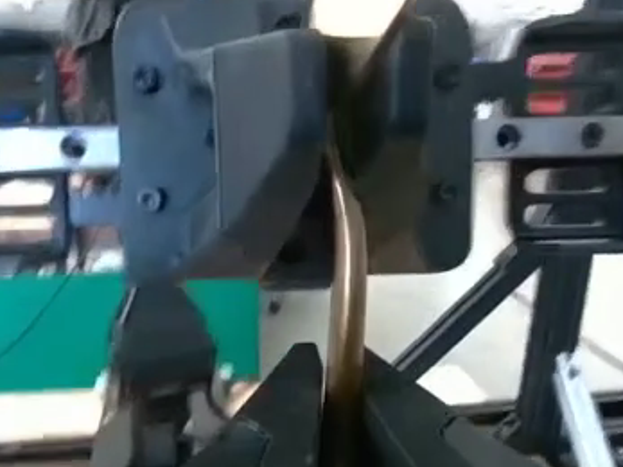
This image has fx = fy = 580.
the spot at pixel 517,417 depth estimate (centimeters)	57
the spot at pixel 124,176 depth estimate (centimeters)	12
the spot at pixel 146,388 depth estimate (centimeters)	47
